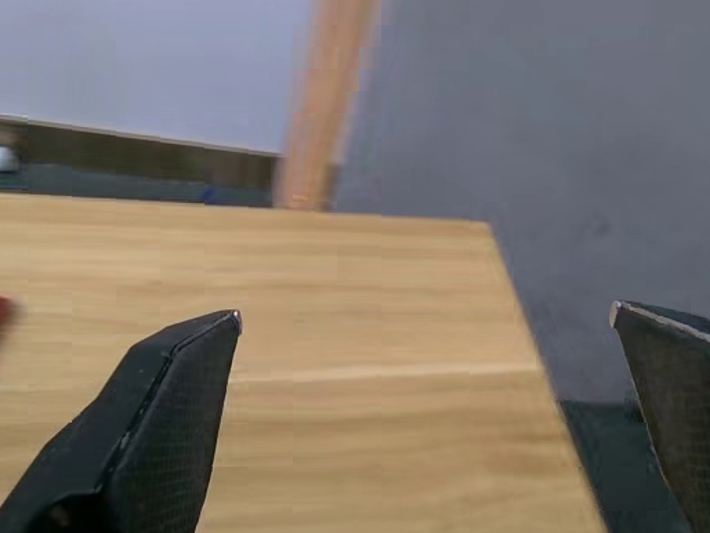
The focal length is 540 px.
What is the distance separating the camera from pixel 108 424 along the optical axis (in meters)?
0.066

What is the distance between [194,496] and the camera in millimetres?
80

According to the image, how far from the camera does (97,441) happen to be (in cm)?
6.4

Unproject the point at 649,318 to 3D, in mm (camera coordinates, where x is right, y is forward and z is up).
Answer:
(51, 90, -9)

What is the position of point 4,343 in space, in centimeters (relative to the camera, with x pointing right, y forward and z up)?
(-14.9, 23.7, -3.3)

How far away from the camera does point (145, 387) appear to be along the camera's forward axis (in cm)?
7.1

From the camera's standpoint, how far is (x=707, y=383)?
73 mm

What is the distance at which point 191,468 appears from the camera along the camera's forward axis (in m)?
0.080

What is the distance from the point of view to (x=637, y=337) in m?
0.095

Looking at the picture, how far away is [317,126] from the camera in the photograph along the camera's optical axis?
0.351 meters

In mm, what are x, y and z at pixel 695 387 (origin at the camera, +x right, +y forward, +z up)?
(50, 76, -18)

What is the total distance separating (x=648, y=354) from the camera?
91 millimetres
